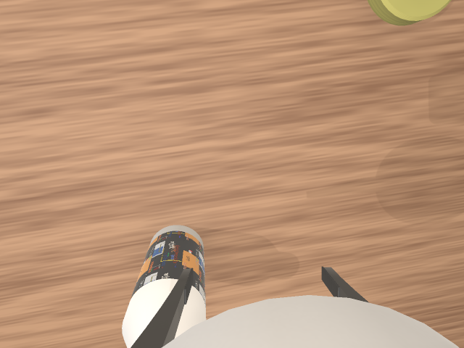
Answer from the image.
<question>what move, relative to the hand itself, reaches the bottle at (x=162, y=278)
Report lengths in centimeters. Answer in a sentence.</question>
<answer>In the end effector's own frame, reaching the bottle at (x=162, y=278) takes a move of 6.6 cm to the left, 3.4 cm down and 6.7 cm forward.</answer>
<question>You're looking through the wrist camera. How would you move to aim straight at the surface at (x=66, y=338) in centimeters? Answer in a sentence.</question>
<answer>For a straight-on approach to the surface at (x=66, y=338), shift the end effector 20.5 cm to the left and 15.5 cm down.</answer>
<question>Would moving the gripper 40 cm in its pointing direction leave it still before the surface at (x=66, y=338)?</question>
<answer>Nope.</answer>
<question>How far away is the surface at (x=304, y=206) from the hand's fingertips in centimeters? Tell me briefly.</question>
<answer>Distance from the fingertips to the surface at (x=304, y=206): 19.0 cm.</answer>
